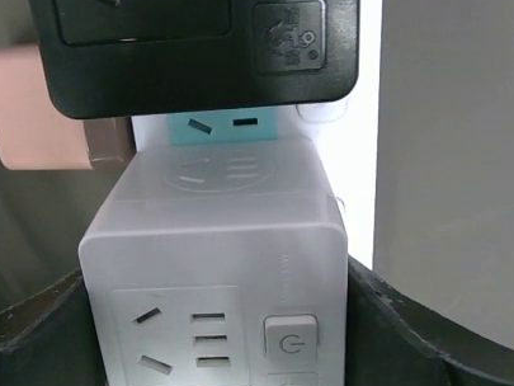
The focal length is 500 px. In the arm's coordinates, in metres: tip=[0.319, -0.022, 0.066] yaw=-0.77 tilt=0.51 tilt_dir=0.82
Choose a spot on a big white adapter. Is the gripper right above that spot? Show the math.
Big white adapter: at (213, 253)
Going straight down, the gripper lands at: (224, 262)
Gap right in the picture ~ -0.002 m
Gap up in the picture ~ 0.022 m
Picture right, in the arm's axes = (cos(yaw), sin(yaw)) = (cos(-0.77), sin(-0.77)) = (0.718, -0.696)
Picture up, in the arm's axes = (-sin(yaw), cos(yaw)) = (0.696, 0.718)
Move = gap right * picture right + gap up * picture up = -0.002 * (0.718, -0.696) + 0.022 * (0.696, 0.718) = (0.014, 0.017) m
New position = tip + move = (0.319, -0.022) + (0.014, 0.017) = (0.333, -0.005) m
Distance to move = sqrt(0.014**2 + 0.017**2) = 0.022 m
Lined up (within 0.02 m)? 0.022 >= 0.02, so no
